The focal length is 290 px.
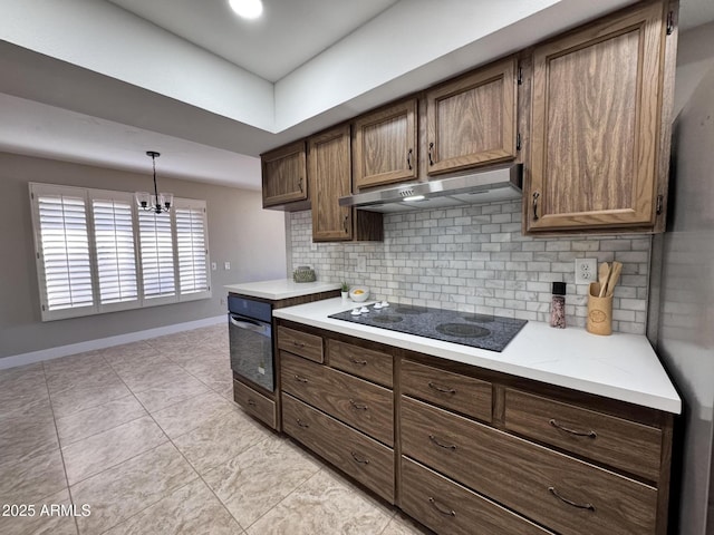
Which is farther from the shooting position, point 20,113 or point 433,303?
point 20,113

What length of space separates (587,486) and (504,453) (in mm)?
245

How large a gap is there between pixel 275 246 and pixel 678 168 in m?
5.96

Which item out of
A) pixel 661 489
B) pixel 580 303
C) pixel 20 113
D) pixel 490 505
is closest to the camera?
pixel 661 489

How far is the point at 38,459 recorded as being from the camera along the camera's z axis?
1.96 m

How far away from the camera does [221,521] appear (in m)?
1.49

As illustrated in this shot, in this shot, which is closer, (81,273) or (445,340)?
(445,340)

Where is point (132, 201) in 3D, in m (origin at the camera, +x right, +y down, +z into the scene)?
(-3.27, -0.97, 4.21)

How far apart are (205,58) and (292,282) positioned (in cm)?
172

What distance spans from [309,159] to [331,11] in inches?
35.9

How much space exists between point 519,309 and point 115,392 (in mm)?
3691

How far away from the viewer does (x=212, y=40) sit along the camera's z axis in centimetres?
165

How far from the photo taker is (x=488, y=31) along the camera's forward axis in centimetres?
118

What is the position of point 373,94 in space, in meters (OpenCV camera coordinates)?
(0.09, -0.97, 1.62)

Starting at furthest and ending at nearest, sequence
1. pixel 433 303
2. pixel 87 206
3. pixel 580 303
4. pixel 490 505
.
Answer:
pixel 87 206 > pixel 433 303 > pixel 580 303 > pixel 490 505

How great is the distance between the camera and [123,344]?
14.0 feet

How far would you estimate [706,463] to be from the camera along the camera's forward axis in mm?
690

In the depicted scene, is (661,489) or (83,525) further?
(83,525)

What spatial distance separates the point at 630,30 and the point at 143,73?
84.4 inches

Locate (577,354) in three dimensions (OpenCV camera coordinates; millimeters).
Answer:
(845, 336, 1109)

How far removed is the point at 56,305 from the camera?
368 cm

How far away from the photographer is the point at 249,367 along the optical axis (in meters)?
2.24

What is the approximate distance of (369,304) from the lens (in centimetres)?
211
